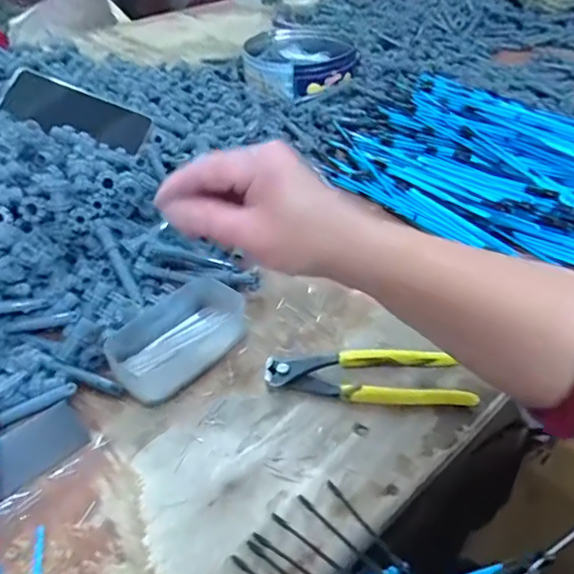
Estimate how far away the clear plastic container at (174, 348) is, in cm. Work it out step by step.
Endpoints: (121, 385), (239, 292)
Physical span ~ 13.1 cm
Span in pixels = sqrt((239 - 121)**2 + (385 - 292)**2) = 150 px
Focal length ~ 520 px
Distance from the camera = focal length * physical span / span in pixels = 520 * 13.1 / 150 = 45.4 cm
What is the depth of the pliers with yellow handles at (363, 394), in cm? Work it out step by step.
Endpoints: (270, 387), (473, 392)
Physical span ~ 16.3 cm
Span in pixels = sqrt((473 - 270)**2 + (392 - 387)**2) = 203 px
Distance from the camera = focal length * physical span / span in pixels = 520 * 16.3 / 203 = 41.8 cm
